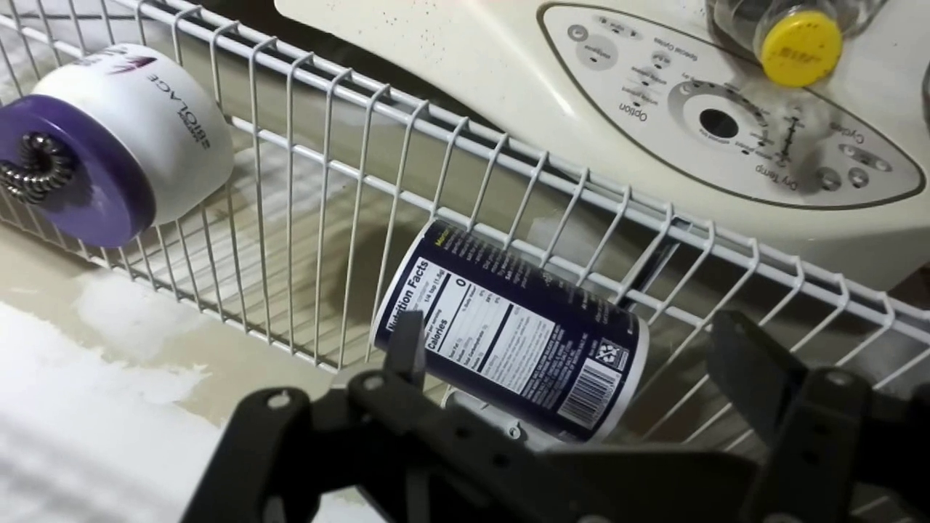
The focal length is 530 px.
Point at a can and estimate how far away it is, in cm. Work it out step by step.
Pixel: (534, 343)
Endpoints: (394, 275), (632, 394)
Span in the image = √((632 - 394)² + (394 - 275)²) = 266 px
True span ≈ 13.6 cm
Distance from the camera = focal length × true span / span in the image = 530 × 13.6 / 266 = 27.1 cm
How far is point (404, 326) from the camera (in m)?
0.14
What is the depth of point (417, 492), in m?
0.10
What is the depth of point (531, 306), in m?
0.28
